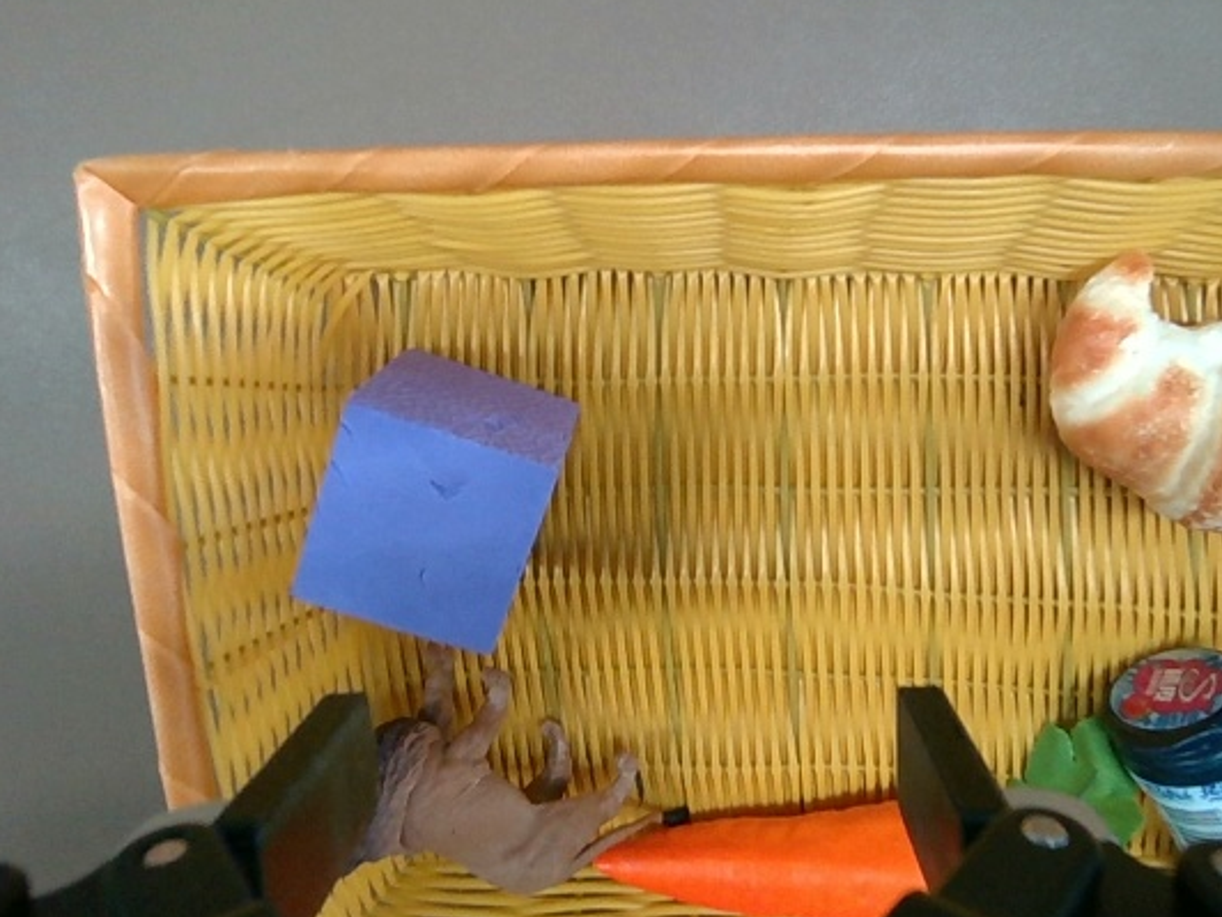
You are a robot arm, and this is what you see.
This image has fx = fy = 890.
The direct distance between the carrot @ (761, 862) and the orange-rimmed basket @ (644, 168) works out to 23 cm.
Tip to tip, the purple block measures about 8 cm.
In this photo, of the orange-rimmed basket and the small bottle, the more distant one is the small bottle.
The small brown toy animal is at a depth of 28 cm.
To fit around the purple block, the fingers should spread 6 cm.
In the real scene, the purple block @ (435, 497) and the small brown toy animal @ (474, 807) are separated by 11 cm, point to point.
